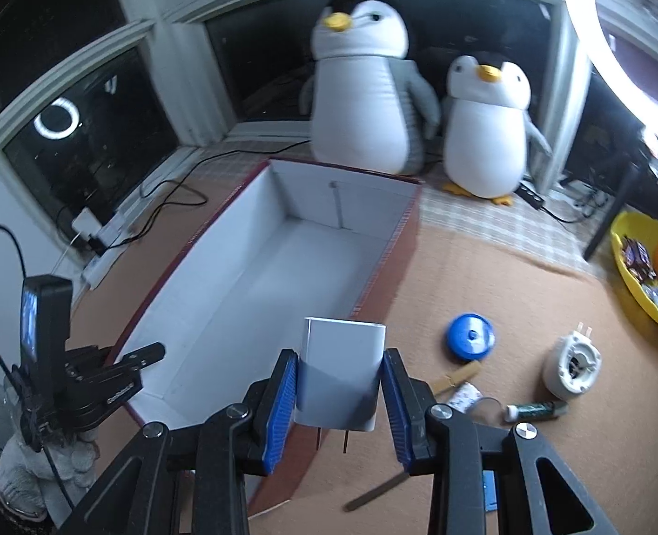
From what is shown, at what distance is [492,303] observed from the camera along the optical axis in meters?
0.280

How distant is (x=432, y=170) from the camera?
0.432 meters

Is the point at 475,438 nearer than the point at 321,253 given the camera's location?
Yes

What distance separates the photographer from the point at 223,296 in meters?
0.338

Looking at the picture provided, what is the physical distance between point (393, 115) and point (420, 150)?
74 mm

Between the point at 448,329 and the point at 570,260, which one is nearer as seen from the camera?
the point at 448,329

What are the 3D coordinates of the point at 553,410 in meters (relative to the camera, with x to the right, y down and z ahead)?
(0.213, 0.133, 0.185)

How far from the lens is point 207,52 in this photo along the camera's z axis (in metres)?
0.463

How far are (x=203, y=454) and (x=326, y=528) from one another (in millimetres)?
224

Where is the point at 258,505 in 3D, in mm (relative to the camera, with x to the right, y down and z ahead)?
(-47, 148, 130)

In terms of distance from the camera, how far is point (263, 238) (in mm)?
377

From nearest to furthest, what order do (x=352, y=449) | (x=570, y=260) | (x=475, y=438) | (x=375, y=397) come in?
1. (x=475, y=438)
2. (x=375, y=397)
3. (x=352, y=449)
4. (x=570, y=260)

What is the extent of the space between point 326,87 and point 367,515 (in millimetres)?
496

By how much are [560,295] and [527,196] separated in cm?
17.5

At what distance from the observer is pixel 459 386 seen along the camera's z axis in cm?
23.3

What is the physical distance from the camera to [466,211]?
0.368 meters

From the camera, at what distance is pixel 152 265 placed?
40.9 centimetres
